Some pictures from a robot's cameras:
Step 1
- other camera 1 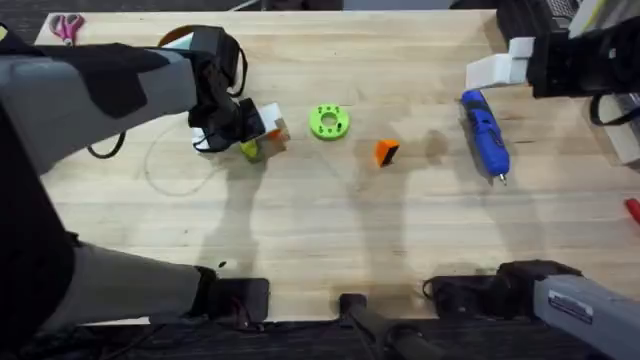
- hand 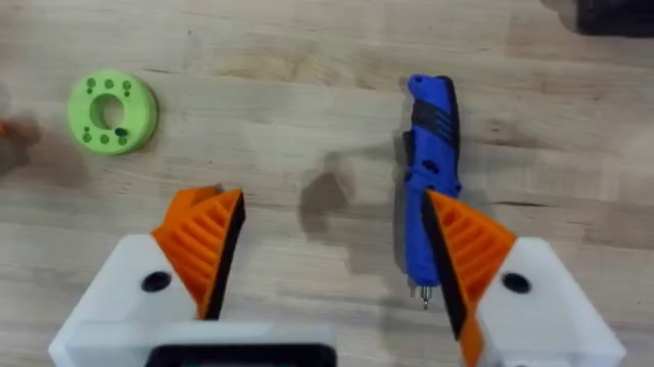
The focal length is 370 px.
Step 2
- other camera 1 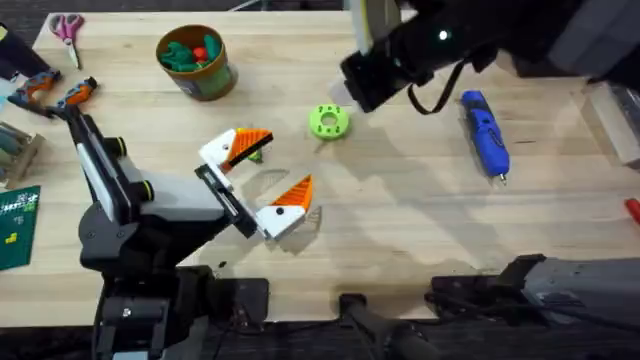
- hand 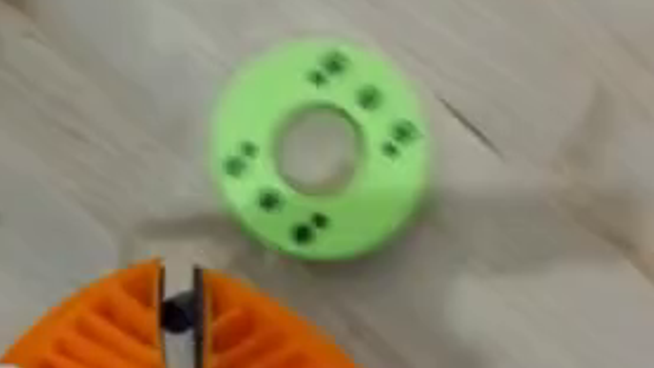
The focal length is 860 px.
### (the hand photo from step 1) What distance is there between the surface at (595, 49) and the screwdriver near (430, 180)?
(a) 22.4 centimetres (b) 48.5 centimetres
(a)

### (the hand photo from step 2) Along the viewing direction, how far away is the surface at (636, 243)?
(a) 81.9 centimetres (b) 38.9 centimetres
(b)

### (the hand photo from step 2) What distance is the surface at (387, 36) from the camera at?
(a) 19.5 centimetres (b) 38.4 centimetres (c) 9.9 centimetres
(b)

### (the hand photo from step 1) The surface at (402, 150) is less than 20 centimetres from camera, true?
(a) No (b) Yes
(a)

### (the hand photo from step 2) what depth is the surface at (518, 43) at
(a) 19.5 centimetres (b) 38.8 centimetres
(b)

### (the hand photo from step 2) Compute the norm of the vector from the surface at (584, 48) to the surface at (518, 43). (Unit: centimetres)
2.7 centimetres

